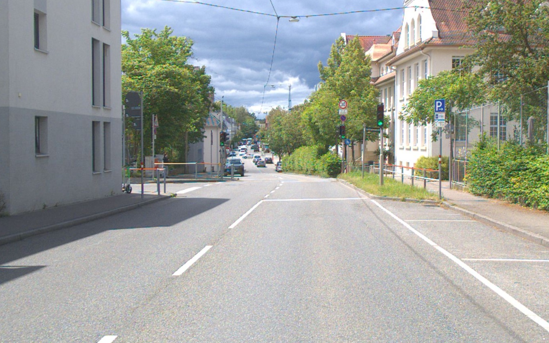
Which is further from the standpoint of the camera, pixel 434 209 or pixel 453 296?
pixel 434 209

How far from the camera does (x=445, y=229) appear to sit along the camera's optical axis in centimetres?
1439

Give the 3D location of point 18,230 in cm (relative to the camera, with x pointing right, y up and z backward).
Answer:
(-544, -119, -1420)

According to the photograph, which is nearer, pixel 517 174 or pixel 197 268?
pixel 197 268

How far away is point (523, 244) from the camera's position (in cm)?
1188

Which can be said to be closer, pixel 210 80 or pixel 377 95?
pixel 210 80

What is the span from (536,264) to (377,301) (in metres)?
3.75

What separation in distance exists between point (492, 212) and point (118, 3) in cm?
1676

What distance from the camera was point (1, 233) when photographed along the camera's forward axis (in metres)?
13.7

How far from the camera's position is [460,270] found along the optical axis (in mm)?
8950

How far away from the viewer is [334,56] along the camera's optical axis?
74.5 meters

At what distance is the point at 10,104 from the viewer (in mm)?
17118

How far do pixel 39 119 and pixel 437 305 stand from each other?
15463 millimetres

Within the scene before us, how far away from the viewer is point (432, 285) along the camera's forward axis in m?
7.98

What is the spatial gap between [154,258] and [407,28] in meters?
48.7

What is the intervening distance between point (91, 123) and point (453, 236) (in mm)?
14571

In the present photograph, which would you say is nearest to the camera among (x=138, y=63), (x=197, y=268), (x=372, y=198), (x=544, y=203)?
(x=197, y=268)

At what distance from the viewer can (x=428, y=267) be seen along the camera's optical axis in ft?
30.2

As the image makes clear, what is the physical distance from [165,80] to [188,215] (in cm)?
2980

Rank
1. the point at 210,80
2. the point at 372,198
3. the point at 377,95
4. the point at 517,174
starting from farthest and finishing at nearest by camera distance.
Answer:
the point at 377,95
the point at 210,80
the point at 372,198
the point at 517,174

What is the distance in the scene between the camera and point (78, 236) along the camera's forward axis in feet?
46.5

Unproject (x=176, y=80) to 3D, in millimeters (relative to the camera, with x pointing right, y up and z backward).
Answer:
(-6577, 5812, -44158)

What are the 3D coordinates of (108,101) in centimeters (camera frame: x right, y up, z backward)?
(-640, 258, -2559)
